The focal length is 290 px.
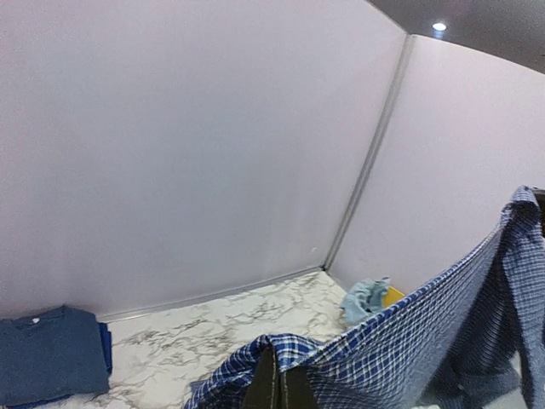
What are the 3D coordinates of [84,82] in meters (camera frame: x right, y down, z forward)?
(-0.339, -0.224, 0.391)

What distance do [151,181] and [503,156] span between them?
905mm

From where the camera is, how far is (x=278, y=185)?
79.4 centimetres

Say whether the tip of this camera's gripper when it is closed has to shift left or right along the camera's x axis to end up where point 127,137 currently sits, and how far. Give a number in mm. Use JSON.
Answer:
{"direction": "left", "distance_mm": 292}

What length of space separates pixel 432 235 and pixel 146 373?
892 millimetres

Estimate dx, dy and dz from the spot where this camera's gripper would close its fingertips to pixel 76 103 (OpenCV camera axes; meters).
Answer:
(-0.359, -0.243, 0.307)

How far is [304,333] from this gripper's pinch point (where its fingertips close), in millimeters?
771

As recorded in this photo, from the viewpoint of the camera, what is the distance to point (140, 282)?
0.670 metres

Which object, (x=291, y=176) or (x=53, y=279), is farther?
(x=291, y=176)

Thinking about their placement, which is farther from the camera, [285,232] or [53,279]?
[285,232]

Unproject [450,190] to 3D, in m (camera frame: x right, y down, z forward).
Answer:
(0.524, -0.060, 0.763)

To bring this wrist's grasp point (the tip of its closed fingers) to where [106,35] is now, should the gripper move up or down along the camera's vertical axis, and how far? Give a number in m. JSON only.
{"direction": "up", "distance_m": 0.355}

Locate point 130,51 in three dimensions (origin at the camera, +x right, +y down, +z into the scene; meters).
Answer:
(-0.263, -0.283, 0.414)

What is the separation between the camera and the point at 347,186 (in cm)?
99.3

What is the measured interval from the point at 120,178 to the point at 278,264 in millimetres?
612

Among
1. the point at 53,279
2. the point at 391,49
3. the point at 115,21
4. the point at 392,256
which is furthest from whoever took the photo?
the point at 392,256

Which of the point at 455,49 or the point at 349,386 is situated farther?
the point at 455,49

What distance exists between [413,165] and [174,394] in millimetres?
935

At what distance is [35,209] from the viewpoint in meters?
0.429

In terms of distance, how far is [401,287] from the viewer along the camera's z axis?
91.7 cm

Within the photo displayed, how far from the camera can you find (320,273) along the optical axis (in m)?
1.092

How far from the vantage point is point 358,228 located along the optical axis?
105.4 cm

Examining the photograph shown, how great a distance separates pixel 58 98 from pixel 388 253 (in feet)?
3.382

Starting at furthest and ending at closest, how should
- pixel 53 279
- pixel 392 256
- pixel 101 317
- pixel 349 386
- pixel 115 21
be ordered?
pixel 392 256 > pixel 101 317 > pixel 53 279 > pixel 115 21 > pixel 349 386

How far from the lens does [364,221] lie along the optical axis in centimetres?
103.6

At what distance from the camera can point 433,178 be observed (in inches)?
31.78

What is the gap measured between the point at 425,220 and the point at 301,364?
35.07 inches
